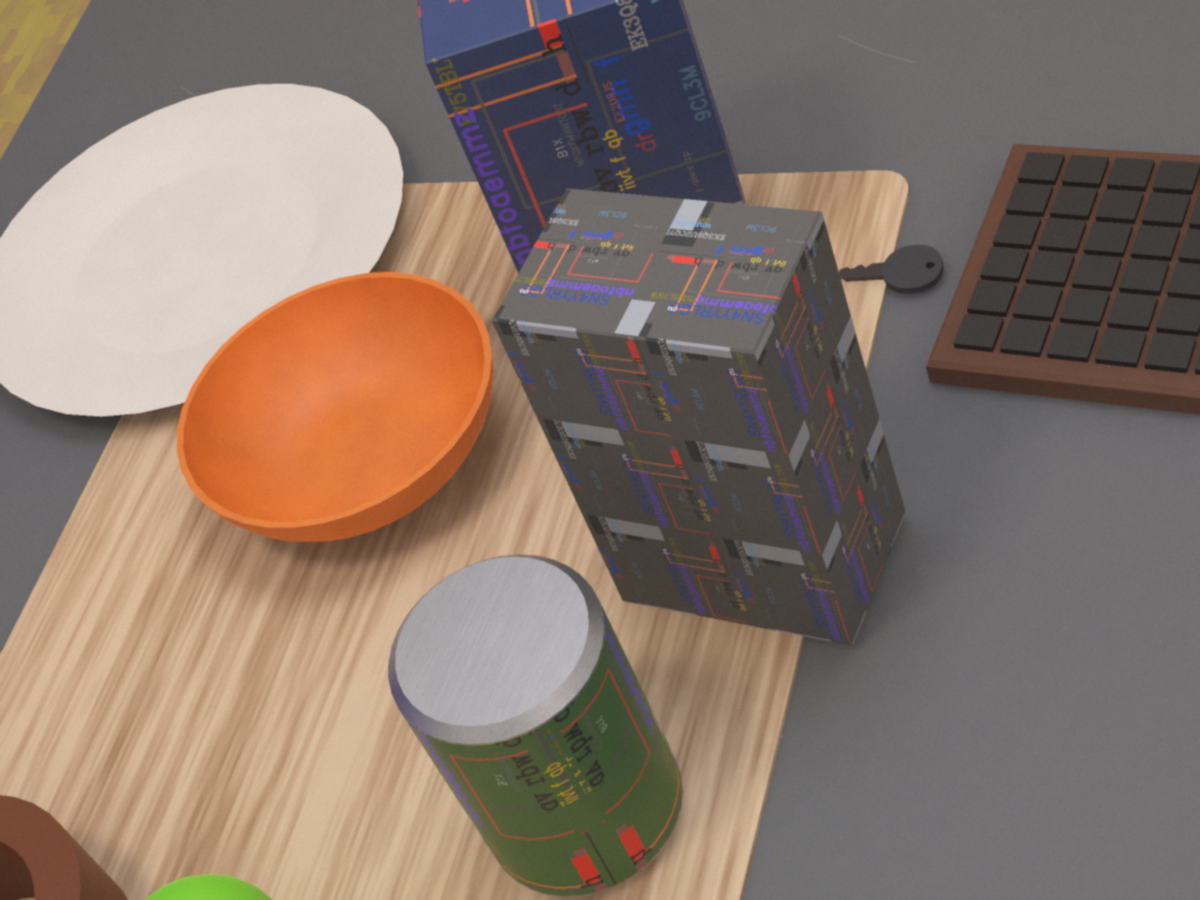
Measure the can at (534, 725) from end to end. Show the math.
True size ≈ 12.6 cm
Opposite edges: (457, 571), (615, 886)
Size in the image = √((615 - 457)² + (886 - 571)²) = 352 px
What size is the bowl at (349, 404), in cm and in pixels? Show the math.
True size ≈ 13.9 cm
Opposite edges: (184, 477), (489, 344)
Size in the image = √((489 - 184)² + (477 - 344)²) = 333 px
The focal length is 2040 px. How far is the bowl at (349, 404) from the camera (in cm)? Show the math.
Distance = focal length · true size / size in the image = 2040 · 13.9 / 333 = 85.2 cm
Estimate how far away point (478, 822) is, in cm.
69.5
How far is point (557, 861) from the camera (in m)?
0.696
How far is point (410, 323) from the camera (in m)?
0.903
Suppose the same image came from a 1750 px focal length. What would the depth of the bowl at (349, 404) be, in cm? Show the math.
Distance = focal length · true size / size in the image = 1750 · 13.9 / 333 = 73.0 cm
